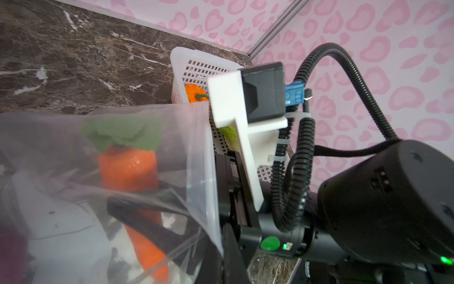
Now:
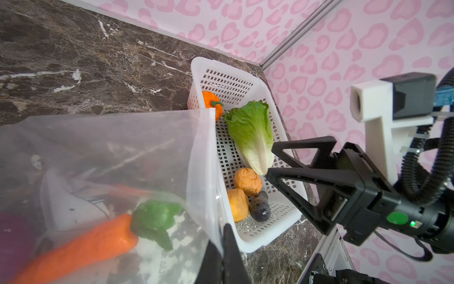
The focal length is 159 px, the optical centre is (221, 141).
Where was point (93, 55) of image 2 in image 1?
[61, 50]
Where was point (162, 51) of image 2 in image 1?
[141, 44]
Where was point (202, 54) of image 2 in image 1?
[185, 44]
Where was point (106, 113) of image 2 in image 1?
[79, 114]
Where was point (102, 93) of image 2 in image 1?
[74, 92]
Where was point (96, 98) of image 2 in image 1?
[66, 98]
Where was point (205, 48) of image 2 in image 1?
[188, 38]
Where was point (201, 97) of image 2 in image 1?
[183, 91]
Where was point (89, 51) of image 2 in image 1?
[54, 47]
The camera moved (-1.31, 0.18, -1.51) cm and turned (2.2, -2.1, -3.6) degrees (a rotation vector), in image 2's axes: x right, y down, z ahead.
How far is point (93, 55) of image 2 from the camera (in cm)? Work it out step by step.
Match in image 1: (61, 50)
Lens distortion: small, but non-square pixels can throw off triangulation
Depth ~ 30.6 cm
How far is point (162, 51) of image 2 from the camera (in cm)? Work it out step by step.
Match in image 1: (141, 44)
Lens distortion: small, but non-square pixels can throw off triangulation
Depth ~ 41.5 cm
